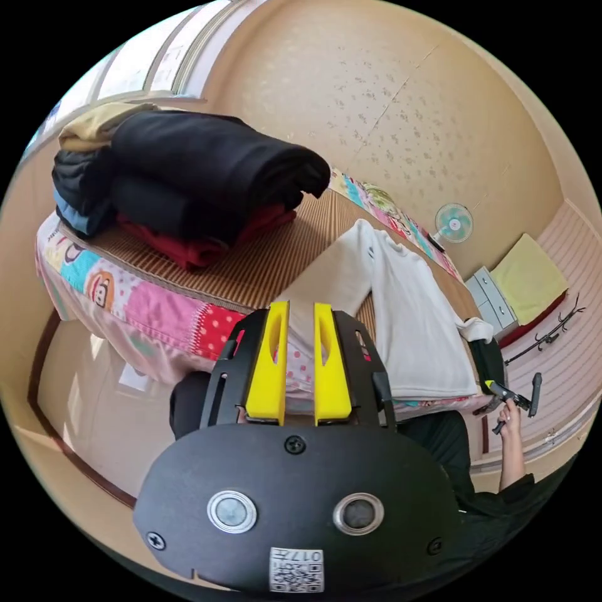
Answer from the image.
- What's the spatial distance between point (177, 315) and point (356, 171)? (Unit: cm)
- 183.3cm
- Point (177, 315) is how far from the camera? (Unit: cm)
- 22.1cm
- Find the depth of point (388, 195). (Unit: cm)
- 130.1cm
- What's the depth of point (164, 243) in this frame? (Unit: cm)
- 22.4cm
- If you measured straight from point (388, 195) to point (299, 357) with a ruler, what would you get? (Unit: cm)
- 169.2cm
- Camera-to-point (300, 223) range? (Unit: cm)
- 48.8cm
